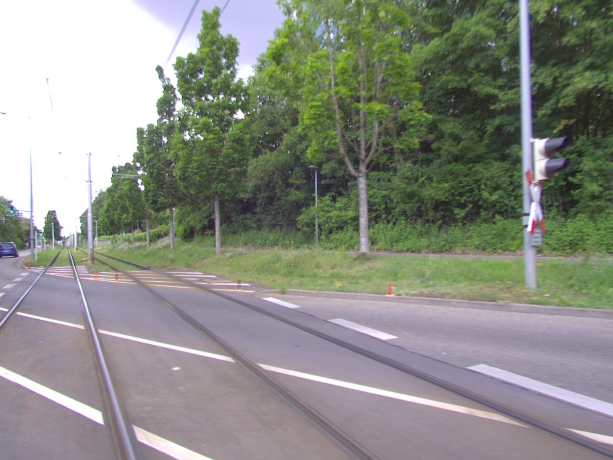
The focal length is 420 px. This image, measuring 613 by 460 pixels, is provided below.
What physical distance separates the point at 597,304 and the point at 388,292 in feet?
11.5

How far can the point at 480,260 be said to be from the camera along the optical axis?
1058 cm

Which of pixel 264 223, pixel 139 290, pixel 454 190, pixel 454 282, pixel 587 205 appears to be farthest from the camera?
pixel 264 223

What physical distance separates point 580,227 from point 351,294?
24.3 feet

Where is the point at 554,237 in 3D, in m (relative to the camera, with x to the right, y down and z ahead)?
(7.21, 0.21, 12.69)

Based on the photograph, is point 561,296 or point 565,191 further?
point 565,191

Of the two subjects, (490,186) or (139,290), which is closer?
(139,290)

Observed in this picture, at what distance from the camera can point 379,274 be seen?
10.5 m

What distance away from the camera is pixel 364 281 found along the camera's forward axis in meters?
9.91

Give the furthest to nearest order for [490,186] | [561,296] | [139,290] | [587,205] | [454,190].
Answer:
[454,190]
[490,186]
[587,205]
[139,290]
[561,296]

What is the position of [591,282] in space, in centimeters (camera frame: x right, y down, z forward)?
(540, 97, 831)

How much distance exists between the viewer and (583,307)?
7029 mm

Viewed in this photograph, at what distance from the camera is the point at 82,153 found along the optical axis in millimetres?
26283

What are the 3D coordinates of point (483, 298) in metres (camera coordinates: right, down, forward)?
(3.23, 1.22, 7.91)

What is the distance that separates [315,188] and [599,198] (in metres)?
11.4

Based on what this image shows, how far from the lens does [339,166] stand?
20.0 meters

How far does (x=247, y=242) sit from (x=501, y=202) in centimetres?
1630

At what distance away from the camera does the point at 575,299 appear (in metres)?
7.37

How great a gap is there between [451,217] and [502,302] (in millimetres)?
9115

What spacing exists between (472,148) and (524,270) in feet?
22.2

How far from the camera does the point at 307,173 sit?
947 inches

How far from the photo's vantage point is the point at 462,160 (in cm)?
1825

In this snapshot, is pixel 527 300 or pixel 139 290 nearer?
pixel 527 300
